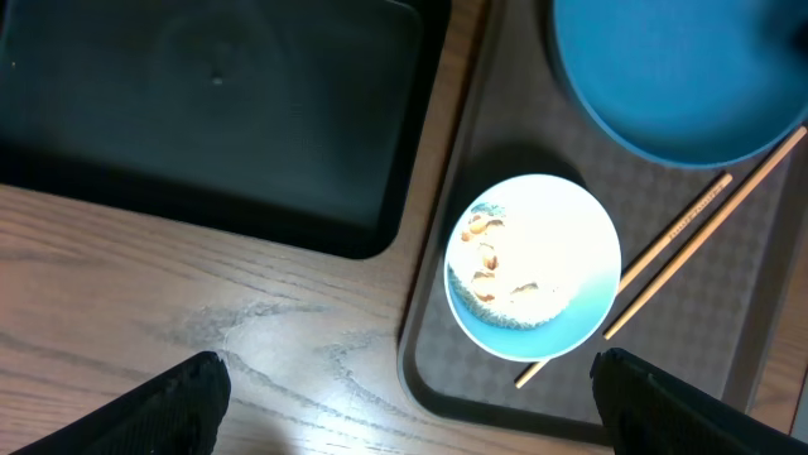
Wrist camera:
If you had to point to where the black tray located at (220, 114) is, would you point right or left of centre? Answer in JSON.
Answer: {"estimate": "left"}
After exchanging the two side halves of this picture, would the left half contain the part of the black tray located at (220, 114)? Answer in JSON.
Answer: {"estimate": "no"}
